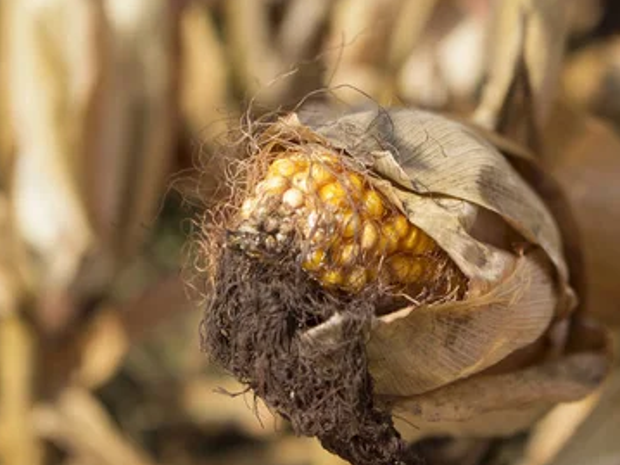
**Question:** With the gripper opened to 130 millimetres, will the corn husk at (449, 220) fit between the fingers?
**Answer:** Yes.

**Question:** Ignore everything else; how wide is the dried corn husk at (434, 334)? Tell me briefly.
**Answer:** About 73 millimetres.

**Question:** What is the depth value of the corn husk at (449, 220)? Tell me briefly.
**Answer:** Maybe 319 millimetres.

